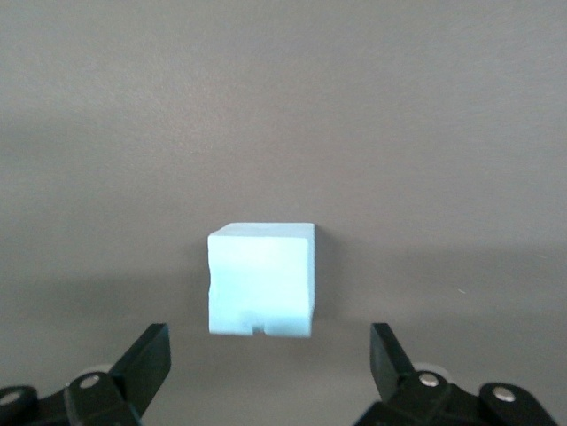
> Do you think the blue block at pixel (x=262, y=279) or point (x=308, y=230) is closer to the camera? Use a full sentence.
The blue block at pixel (x=262, y=279) and point (x=308, y=230) differ in depth, and the closer of them is the blue block at pixel (x=262, y=279).
> Let me know the depth of point (x=305, y=158). [cm] Use a full sentence.
Measured from the camera, point (x=305, y=158) is 24.6 centimeters away.
> How far back from the lens is point (x=326, y=241), in cm? Use a full sentence.
Point (x=326, y=241) appears at a camera distance of 25.1 centimeters.
> Say which is nearer to the lens: point (x=431, y=387) or point (x=479, y=334). Use a full sentence.
Of point (x=479, y=334) and point (x=431, y=387), the one nearer the lens is point (x=431, y=387).
> does point (x=380, y=139) exceed 10 centimeters in distance from the camera
yes
> Tell me the distance from the camera to point (x=121, y=261). [cm] Use a full sentence.
The distance between the lens and point (x=121, y=261) is 26.5 centimeters.
